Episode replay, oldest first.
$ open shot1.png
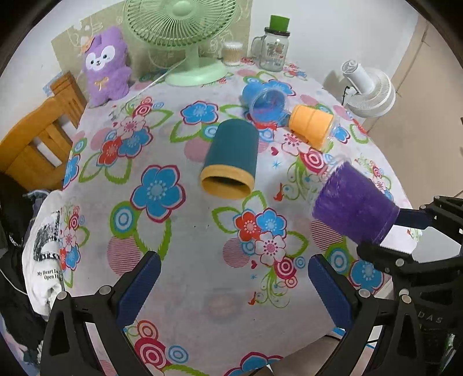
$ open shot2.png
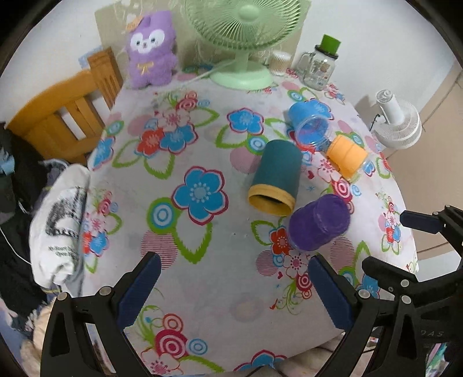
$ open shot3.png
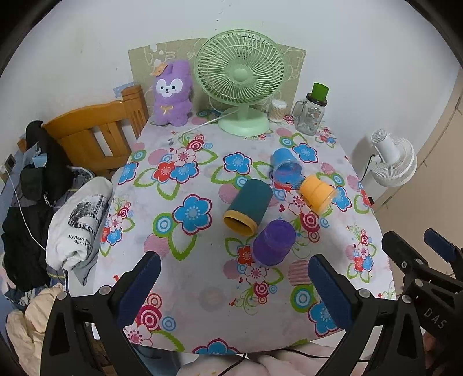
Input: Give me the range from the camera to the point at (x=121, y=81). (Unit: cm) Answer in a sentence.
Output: The distance between the lens and the point at (x=121, y=81) is 44.5 centimetres.
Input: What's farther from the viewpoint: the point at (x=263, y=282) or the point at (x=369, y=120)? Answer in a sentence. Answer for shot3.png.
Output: Of the pair the point at (x=263, y=282) and the point at (x=369, y=120), the one farther out is the point at (x=369, y=120).
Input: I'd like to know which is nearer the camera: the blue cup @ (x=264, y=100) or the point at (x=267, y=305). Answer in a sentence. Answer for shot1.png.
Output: Of the blue cup @ (x=264, y=100) and the point at (x=267, y=305), the one in front from the camera's view is the point at (x=267, y=305).
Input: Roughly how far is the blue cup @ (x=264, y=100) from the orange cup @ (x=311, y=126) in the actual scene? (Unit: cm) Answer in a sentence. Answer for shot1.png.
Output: Measured in 3D, the distance from the blue cup @ (x=264, y=100) to the orange cup @ (x=311, y=126) is 11.2 centimetres.
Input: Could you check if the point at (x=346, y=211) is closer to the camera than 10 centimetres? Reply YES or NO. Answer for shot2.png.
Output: NO
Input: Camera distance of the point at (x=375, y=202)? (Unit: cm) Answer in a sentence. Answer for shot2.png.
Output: The depth of the point at (x=375, y=202) is 29.3 centimetres.
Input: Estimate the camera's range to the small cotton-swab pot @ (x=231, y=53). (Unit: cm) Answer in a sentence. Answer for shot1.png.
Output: The picture puts the small cotton-swab pot @ (x=231, y=53) at a depth of 38.4 centimetres.
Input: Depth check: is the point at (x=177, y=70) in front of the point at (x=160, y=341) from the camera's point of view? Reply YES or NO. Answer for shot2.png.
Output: NO
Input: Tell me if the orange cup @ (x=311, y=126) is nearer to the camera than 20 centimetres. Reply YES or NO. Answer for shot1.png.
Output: NO
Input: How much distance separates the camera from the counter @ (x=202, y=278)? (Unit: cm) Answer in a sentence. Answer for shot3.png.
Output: The counter @ (x=202, y=278) is at a depth of 30.1 centimetres.
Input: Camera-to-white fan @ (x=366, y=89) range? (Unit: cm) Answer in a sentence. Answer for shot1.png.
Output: The z-distance from the camera to the white fan @ (x=366, y=89) is 49.1 centimetres.
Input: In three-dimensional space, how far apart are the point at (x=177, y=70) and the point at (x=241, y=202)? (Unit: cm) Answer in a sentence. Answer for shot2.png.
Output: Between the point at (x=177, y=70) and the point at (x=241, y=202), the distance is 45.7 centimetres.
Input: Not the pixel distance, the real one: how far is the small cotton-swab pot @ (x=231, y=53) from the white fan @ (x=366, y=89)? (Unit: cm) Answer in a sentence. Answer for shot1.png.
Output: Measured point to point, the small cotton-swab pot @ (x=231, y=53) and the white fan @ (x=366, y=89) are 59.4 centimetres apart.
